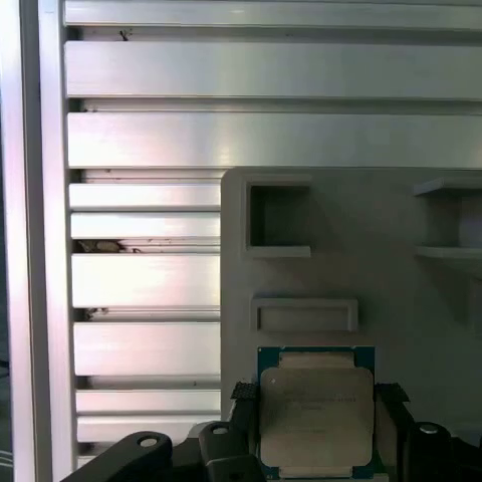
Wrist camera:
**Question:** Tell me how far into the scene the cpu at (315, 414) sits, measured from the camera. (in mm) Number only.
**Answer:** 142

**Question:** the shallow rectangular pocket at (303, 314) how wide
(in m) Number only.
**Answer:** 0.018

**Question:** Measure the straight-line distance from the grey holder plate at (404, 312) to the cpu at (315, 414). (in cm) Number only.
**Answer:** 10.2

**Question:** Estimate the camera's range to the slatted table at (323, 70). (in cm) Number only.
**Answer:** 22.4

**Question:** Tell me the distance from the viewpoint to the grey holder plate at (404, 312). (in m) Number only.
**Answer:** 0.225

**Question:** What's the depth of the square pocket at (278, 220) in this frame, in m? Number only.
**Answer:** 0.221

